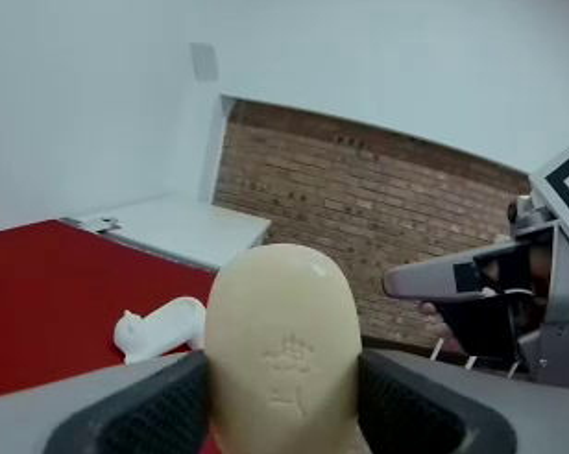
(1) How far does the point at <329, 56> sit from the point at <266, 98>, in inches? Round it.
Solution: 18 in
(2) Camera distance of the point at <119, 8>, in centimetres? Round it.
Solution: 80 cm
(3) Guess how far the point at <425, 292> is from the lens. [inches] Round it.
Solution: 7 in
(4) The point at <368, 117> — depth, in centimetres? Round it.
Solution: 154 cm
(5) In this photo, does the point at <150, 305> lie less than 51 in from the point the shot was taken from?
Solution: yes
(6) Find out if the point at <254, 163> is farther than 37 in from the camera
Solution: yes
